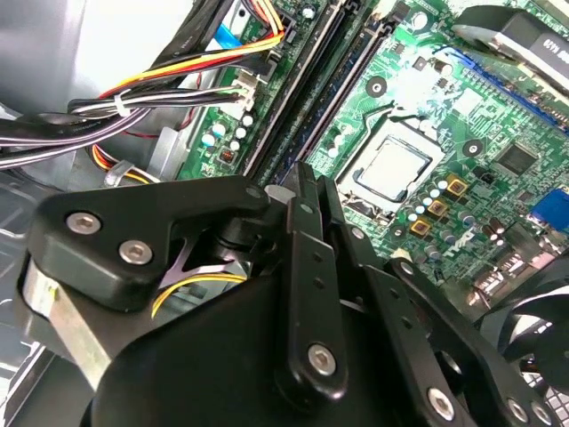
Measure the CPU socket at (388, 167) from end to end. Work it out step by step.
True size ≈ 5.8 cm
Edges: (360, 201), (419, 131)
Size in the image = sqrt((419 - 360)^2 + (201 - 131)^2) = 92 px
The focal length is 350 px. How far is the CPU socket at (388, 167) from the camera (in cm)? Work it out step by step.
Distance from the camera = focal length * true size / size in the image = 350 * 5.8 / 92 = 22.1 cm
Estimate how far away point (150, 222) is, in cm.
8.3
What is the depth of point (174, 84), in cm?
16.2
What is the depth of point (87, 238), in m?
0.070
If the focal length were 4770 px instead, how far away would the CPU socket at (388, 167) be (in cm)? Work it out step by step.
Distance from the camera = focal length * true size / size in the image = 4770 * 5.8 / 92 = 300.7 cm
